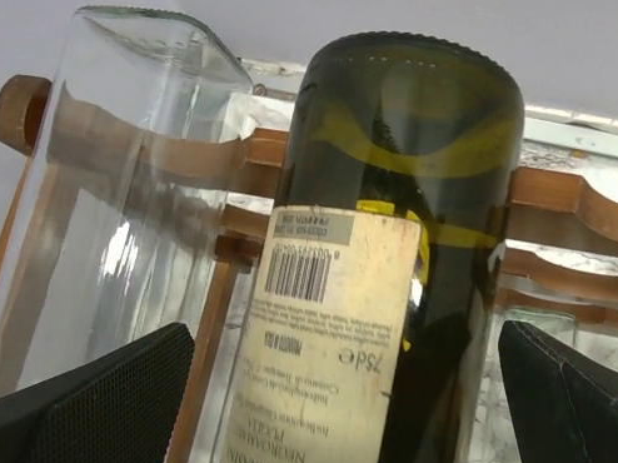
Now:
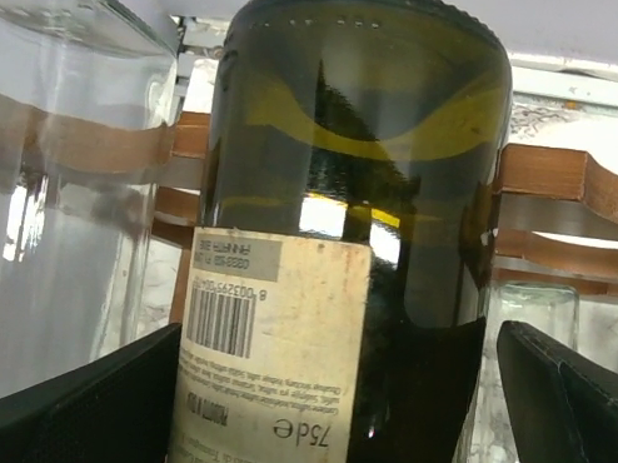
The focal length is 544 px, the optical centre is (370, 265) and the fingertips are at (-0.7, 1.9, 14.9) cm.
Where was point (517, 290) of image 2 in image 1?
[521, 315]
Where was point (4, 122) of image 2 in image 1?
[105, 130]
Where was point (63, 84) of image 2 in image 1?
[168, 102]
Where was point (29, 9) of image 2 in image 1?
[150, 42]
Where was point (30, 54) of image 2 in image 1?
[146, 78]
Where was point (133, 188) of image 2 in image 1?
[207, 196]
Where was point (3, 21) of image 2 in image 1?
[128, 51]
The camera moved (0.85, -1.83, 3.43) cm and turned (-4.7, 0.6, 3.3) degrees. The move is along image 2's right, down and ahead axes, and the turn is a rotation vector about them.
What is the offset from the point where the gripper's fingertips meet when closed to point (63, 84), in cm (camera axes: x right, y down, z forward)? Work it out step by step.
Same point in image 1: (168, 102)
Lens distortion: small
Without the rotation = (168, 102) rotated by (4.7, -0.6, -3.3) degrees = (145, 64)
Shift in x = 145 − 63 = 82 px
Pixels from centre = 145 − 370 = -225 px
Depth = (focal length × move right − pixels from centre × move ahead) / shift = (544 × 0.85 − (-225) × 3.43) / 82 = (462.4 − (-771.75)) / 82 = 1234.15 / 82 = 15.1 cm
Right of the camera = (x − centre x) × depth / focal length = (63 − 370) × 15.1 / 544 = -8.5 cm
Down from the camera = (y − centre y) × depth / focal length = (84 − 265) × 15.1 / 544 = -5.0 cm
From the fingertips = (right, down, depth) − fingertips = (-8.5, -5.0, 15.1) − (-0.7, 1.9, 14.9) = (-7.8, -6.9, 0.2) cm
Would the fingertips close on that exact spot? no
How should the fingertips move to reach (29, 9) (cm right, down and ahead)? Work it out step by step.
Same point in image 1: (150, 42)
Lens distortion: small
Without the rotation = (150, 42) rotated by (4.7, -0.6, -3.3) degrees = (121, 1)
Shift in x = 121 − 29 = 92 px
Pixels from centre = 121 − 370 = -249 px
Depth = (focal length × move right − pixels from centre × move ahead) / shift = (544 × 0.85 − (-249) × 3.43) / 92 = (462.4 − (-854.07)) / 92 = 1316.47 / 92 = 14.3 cm
Right of the camera ≈ -9.1 cm
Down from the camera ≈ -6.8 cm
From the fingertips = (right, down, depth) − fingertips = (-9.1, -6.8, 14.3) − (-0.7, 1.9, 14.9) = (-8.4, -8.7, -0.6) cm
Would the fingertips close on that exact spot? no
